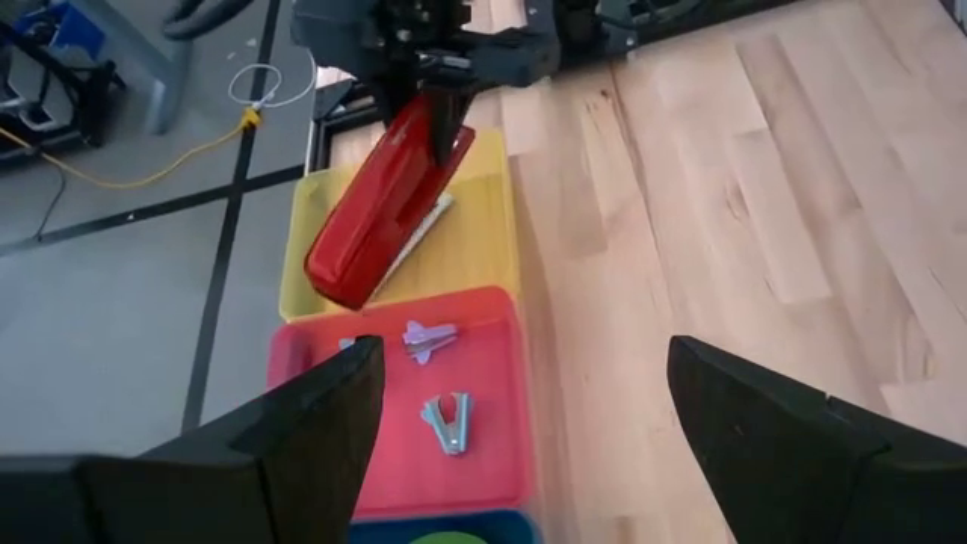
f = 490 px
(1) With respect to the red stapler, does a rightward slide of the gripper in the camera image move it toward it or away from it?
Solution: away from it
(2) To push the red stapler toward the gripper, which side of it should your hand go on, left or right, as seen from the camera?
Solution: left
